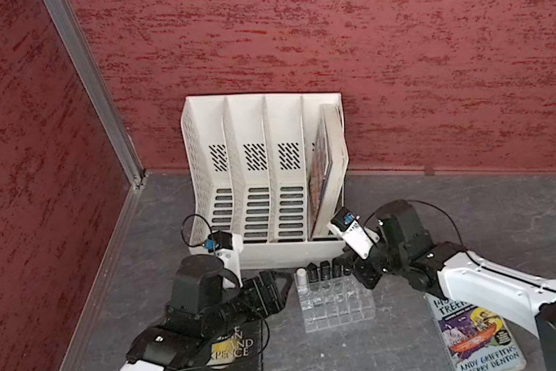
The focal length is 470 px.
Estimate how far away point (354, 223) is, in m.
0.805
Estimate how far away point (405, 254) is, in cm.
73.4
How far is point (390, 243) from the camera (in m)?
0.766
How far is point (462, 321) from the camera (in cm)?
94.7
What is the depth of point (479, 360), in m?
0.892
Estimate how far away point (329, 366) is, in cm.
91.4
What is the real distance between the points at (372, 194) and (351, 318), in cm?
35.9
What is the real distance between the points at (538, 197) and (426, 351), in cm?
52.3
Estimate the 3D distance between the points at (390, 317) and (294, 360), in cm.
21.5
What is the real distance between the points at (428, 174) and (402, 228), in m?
0.571
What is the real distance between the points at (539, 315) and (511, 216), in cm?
68.0
